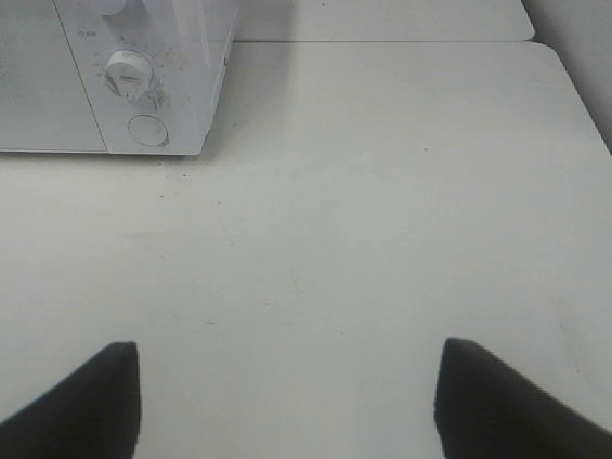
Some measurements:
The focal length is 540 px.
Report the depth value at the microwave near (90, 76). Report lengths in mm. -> about 465 mm
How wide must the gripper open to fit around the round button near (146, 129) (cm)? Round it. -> about 4 cm
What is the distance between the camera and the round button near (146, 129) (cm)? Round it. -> about 51 cm
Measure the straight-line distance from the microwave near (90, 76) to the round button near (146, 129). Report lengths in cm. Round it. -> about 7 cm
